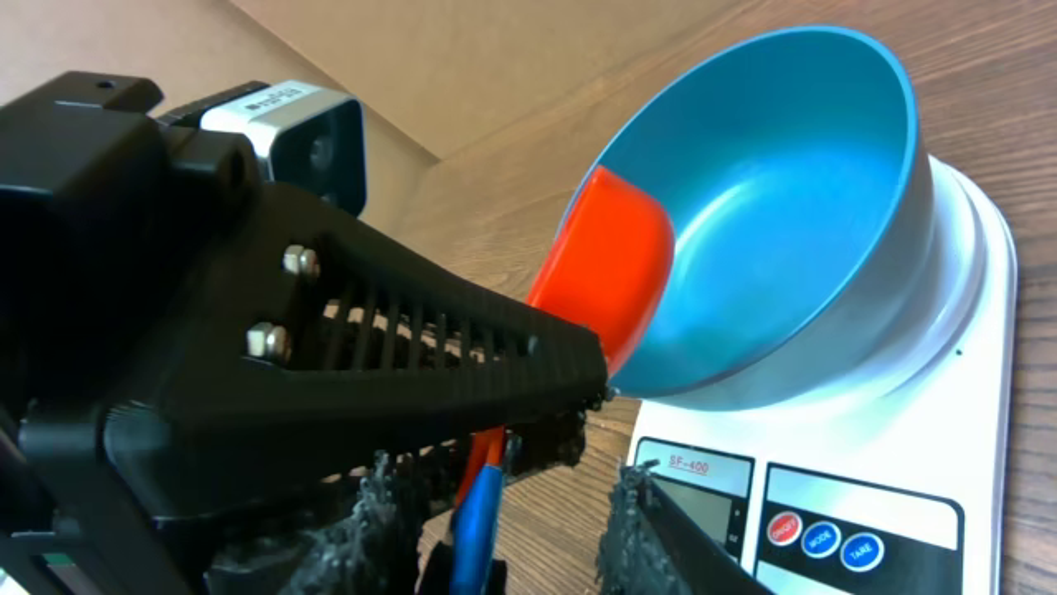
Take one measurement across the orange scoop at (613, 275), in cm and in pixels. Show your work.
Actual size ≈ 2.7 cm
Opposite edges: (555, 242), (658, 300)
Size in pixels = √((658 − 555)² + (300 − 242)²) = 118 px
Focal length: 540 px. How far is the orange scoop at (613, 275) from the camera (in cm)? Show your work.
Distance = focal length × actual size ÷ size in pixels = 540 × 2.7 ÷ 118 = 12.4 cm
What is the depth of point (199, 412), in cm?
6.7
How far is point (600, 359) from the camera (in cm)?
10.8
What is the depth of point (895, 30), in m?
0.30
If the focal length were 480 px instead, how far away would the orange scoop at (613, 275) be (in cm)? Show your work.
Distance = focal length × actual size ÷ size in pixels = 480 × 2.7 ÷ 118 = 11.0 cm
